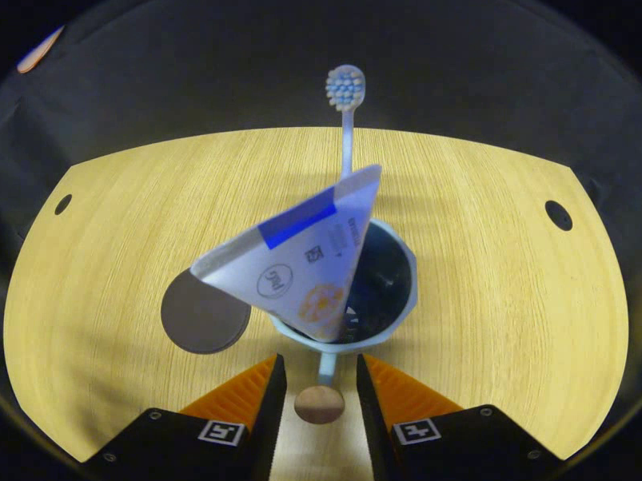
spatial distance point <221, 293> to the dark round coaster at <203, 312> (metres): 0.027
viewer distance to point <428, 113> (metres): 0.272
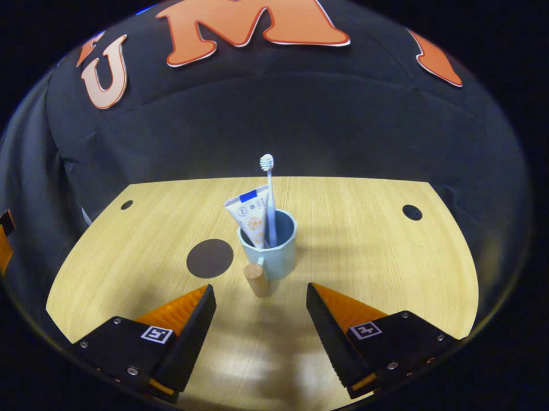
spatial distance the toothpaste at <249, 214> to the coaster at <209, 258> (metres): 0.185
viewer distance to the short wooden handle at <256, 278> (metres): 0.181
